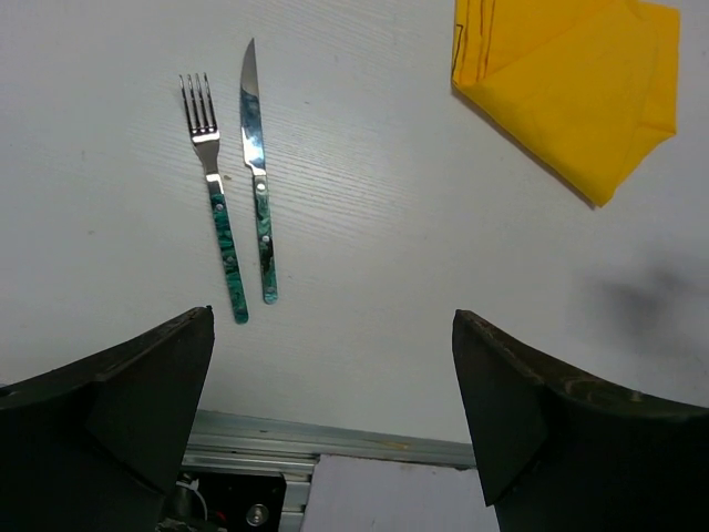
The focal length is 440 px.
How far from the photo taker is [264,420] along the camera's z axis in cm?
40.3

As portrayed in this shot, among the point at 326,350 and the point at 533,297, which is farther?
the point at 533,297

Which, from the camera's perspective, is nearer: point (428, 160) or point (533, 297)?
point (428, 160)

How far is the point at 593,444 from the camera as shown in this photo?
0.206ft

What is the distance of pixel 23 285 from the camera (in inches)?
13.63

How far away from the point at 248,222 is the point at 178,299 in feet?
0.299

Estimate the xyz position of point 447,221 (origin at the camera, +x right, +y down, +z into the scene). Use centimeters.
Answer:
(10.3, -5.0, 44.5)

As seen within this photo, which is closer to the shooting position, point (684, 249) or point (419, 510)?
point (419, 510)

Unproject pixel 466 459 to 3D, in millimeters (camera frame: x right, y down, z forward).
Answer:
(129, 202, 463)

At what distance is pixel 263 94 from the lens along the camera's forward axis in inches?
15.39

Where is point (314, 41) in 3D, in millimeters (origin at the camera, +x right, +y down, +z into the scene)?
(-30, -212, 401)

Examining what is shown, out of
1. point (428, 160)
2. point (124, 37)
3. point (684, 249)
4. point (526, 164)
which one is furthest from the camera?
point (684, 249)

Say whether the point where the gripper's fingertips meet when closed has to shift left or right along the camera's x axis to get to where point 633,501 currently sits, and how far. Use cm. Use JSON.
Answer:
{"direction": "right", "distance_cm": 4.4}

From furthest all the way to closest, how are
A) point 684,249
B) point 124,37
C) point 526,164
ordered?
point 684,249
point 526,164
point 124,37

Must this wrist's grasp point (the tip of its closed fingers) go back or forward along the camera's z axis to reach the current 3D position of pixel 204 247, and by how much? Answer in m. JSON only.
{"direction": "forward", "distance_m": 0.233}

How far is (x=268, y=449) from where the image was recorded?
40.5cm

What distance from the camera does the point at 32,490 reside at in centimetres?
6.8

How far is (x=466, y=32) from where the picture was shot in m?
0.441

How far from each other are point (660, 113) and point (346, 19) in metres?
0.380

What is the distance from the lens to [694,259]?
0.541m

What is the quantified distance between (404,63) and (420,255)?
19.0 cm

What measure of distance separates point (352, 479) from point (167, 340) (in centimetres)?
36.6

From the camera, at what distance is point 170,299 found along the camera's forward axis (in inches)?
14.82

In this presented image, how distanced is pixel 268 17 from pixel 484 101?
0.221 metres

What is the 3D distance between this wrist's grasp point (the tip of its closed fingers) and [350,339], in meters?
0.278

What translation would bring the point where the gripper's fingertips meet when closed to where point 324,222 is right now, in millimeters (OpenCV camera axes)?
(-15, -62, 261)

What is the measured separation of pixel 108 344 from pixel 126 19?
0.272 meters
